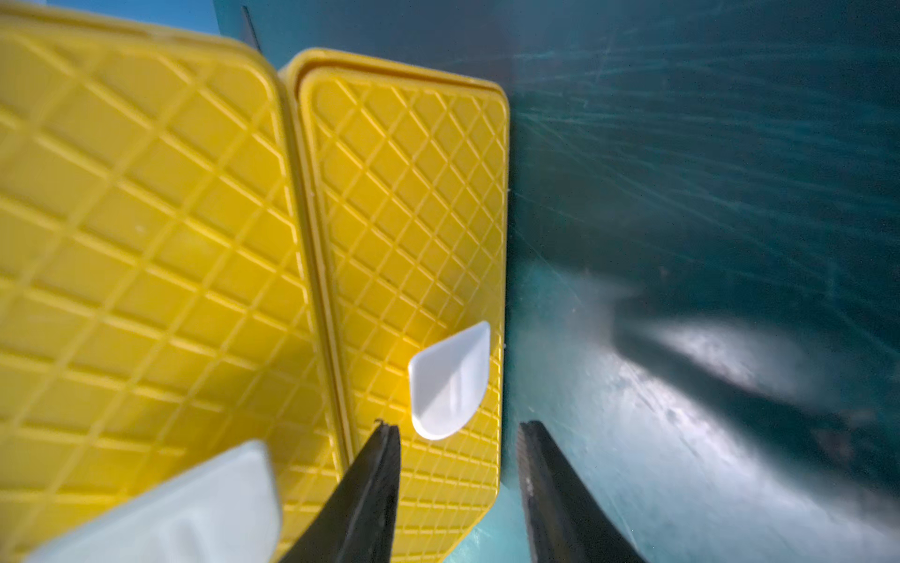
Is the gripper going to be short of the white tab handle at [450, 380] even after moving 0.03 meters in the direction it points?
Answer:
no
Say the move that gets the fingers lined up with the white tab handle at [450, 380].
Answer:
To center the white tab handle at [450, 380] on the tool axis, the gripper moves 0.00 meters left and 0.01 meters up.
